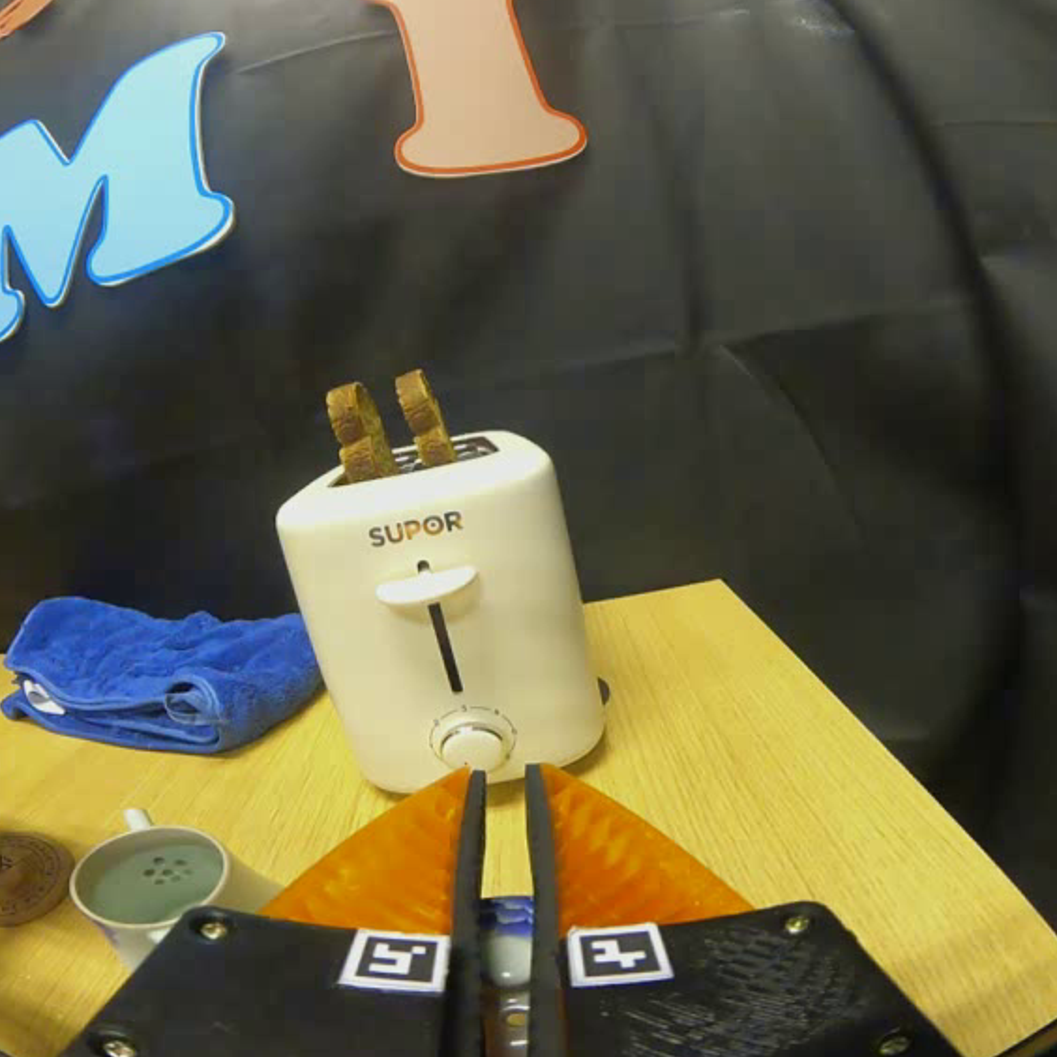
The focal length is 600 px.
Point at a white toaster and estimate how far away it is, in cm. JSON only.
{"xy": [431, 566], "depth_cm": 22.3}
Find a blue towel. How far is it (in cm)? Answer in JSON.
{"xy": [158, 684], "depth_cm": 34.1}
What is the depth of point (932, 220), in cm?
28.2
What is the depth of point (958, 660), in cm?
34.2
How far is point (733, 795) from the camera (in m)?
0.209
